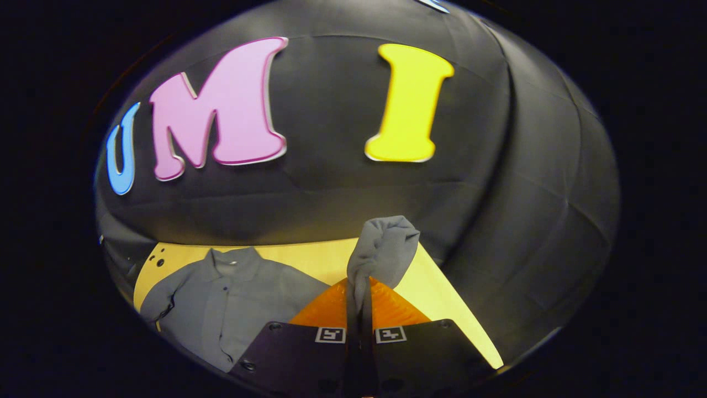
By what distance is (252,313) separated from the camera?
0.266 m

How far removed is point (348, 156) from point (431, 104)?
0.233 m

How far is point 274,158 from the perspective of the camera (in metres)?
0.314

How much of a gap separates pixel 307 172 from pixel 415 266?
38.2 centimetres

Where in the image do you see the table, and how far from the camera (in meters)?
(431, 293), 0.346 meters

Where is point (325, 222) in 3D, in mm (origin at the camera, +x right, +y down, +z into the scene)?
(-80, 57, 475)

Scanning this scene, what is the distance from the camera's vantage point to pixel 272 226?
0.443 m

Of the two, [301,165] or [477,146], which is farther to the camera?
[477,146]

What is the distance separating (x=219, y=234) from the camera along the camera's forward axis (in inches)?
16.44

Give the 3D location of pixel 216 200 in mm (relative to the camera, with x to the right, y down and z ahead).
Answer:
(-334, -9, 335)

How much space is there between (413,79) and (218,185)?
19.39 inches

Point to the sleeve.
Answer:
[381,249]

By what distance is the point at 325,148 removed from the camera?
333 mm

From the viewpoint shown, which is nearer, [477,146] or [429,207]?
[477,146]

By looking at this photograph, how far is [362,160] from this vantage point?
370 mm

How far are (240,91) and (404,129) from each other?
0.341 metres

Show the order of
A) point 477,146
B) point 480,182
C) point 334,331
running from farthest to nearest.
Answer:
point 480,182 > point 477,146 > point 334,331

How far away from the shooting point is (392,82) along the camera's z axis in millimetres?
264

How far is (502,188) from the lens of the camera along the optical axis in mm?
421
